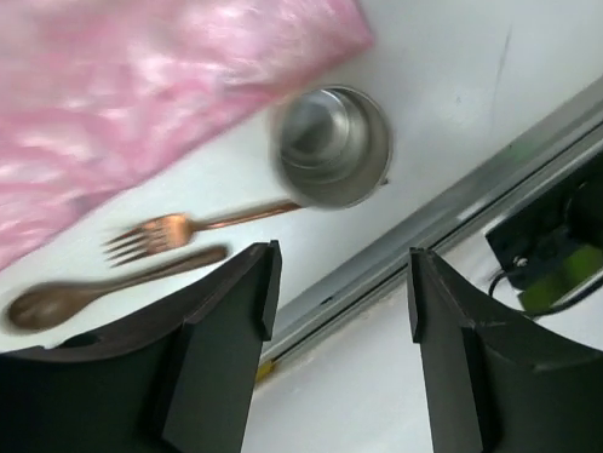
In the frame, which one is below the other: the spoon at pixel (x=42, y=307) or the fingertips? In the frame, the spoon at pixel (x=42, y=307) is below the fingertips.
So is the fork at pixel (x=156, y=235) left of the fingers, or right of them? It's left for the fork at pixel (x=156, y=235).
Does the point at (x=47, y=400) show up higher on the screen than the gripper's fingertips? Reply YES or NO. NO.
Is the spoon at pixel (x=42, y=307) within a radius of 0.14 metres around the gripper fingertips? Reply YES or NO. NO
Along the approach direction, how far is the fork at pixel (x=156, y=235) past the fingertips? Roughly 0.125 metres.
